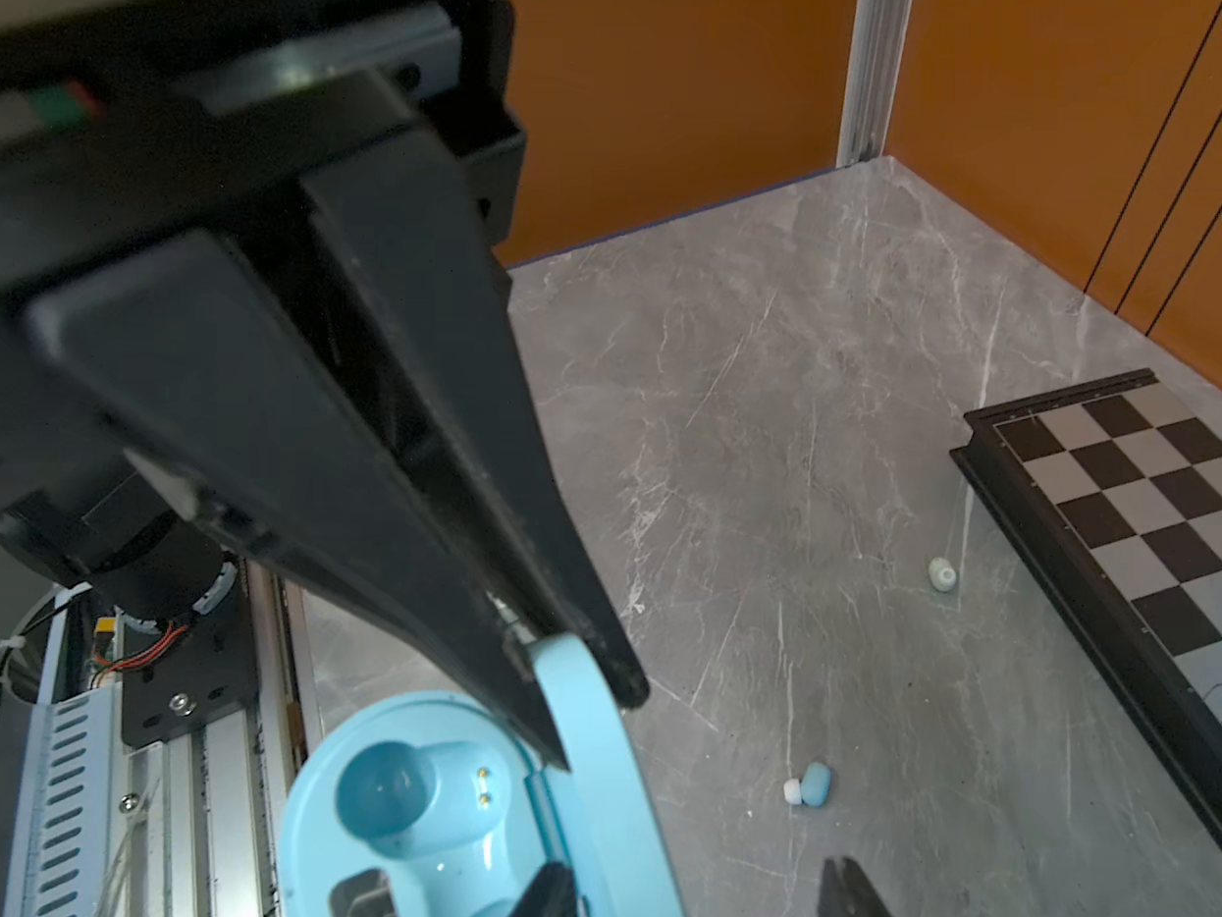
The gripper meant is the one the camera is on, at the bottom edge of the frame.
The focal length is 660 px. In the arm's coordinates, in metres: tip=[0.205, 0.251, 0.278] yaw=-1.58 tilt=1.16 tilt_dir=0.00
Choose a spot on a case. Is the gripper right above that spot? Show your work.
Case: pixel (308, 863)
Spot straight below the gripper: (690, 890)
Error right in the picture ≈ -0.056 m
Error up in the picture ≈ 0.003 m
Picture right, in the arm's axes = (cos(yaw), sin(yaw)) = (cos(-1.58), sin(-1.58)) = (-0.009, -1.000)
Picture up, in the arm's axes = (-sin(yaw), cos(yaw)) = (1.000, -0.009)
Move = error right × picture right + error up × picture up = -0.056 × (-0.009, -1.000) + 0.003 × (1.000, -0.009) = (0.004, 0.056) m
Target = tip + move = (0.205, 0.251) + (0.004, 0.056) = (0.209, 0.307) m
Length of the move = √(0.004² + 0.056²) = 0.056 m
Lined up (within 0.02 m)? 0.056 ≥ 0.02, so no
